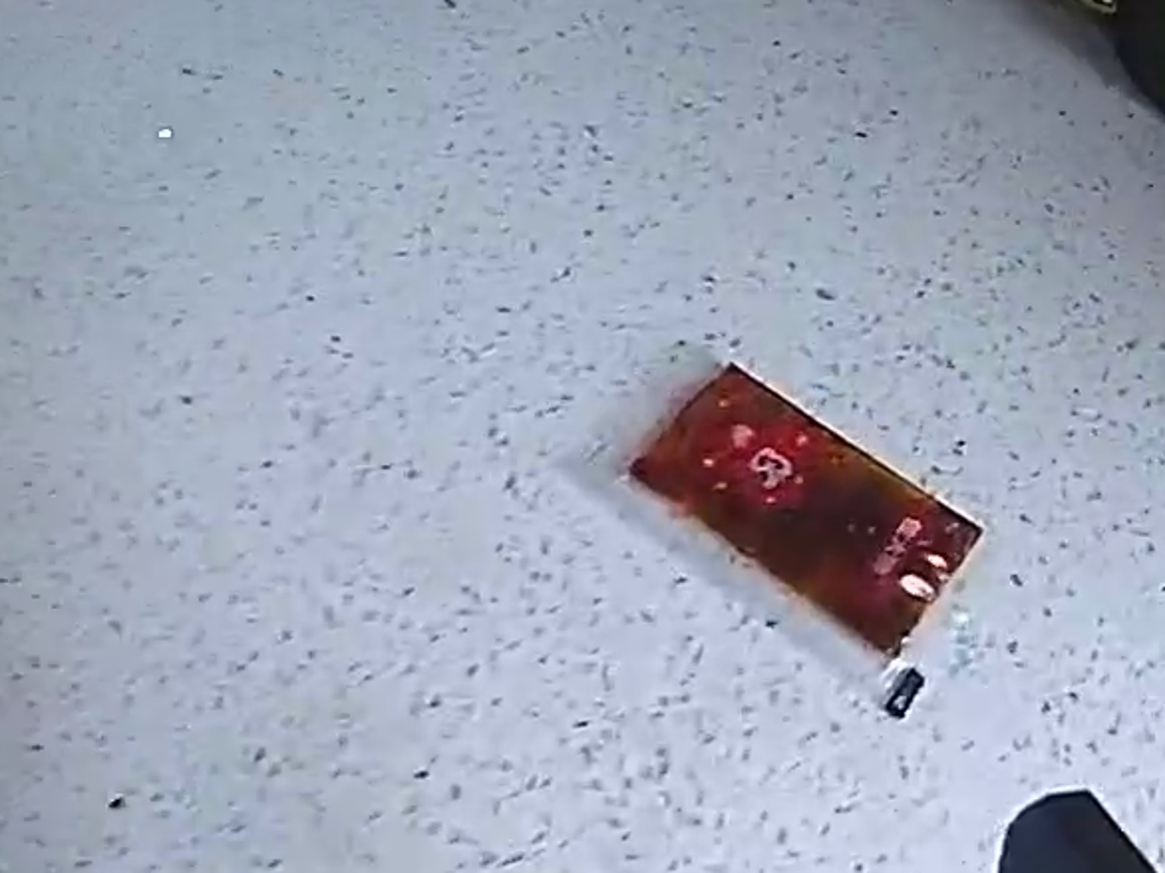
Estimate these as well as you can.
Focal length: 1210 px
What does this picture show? A shiny, dark red rectangular packet lies on a pale surface covered in dark speckles, with dark gripper fingers at the right edge.
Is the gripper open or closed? The gripper is open.
What distance is the small red sauce packet located at x=802, y=506 from the camera at in millimetres? Just the number. 240
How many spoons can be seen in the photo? None
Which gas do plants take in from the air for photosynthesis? Carbon dioxide
